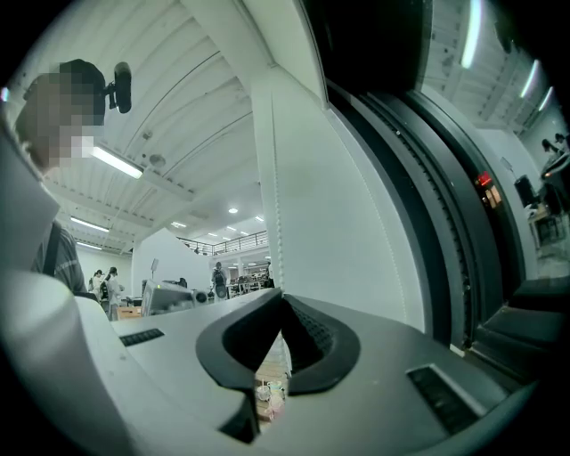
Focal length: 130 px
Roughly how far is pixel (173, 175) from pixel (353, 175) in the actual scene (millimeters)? 2317
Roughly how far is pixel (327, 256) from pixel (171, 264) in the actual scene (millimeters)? 5180
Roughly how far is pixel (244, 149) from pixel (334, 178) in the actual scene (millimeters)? 1696
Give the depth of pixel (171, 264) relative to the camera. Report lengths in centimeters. 359.5
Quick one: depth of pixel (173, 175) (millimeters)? 1593
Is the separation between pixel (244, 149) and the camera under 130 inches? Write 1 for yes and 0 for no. 1
